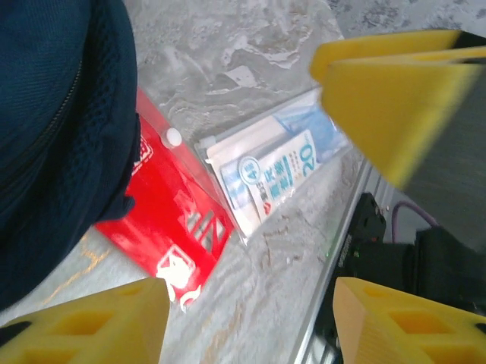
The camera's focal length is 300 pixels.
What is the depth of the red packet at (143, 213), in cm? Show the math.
Physical span: about 7.8 cm
Edges: (111, 240), (201, 166)
Span in pixels = sqrt((201 - 111)^2 + (240 - 166)^2) = 117 px
Distance from the camera = focal length * physical span / span in pixels = 300 * 7.8 / 117 = 20.0 cm
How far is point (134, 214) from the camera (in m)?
0.172
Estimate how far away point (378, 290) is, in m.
0.079
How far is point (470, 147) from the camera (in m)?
0.073
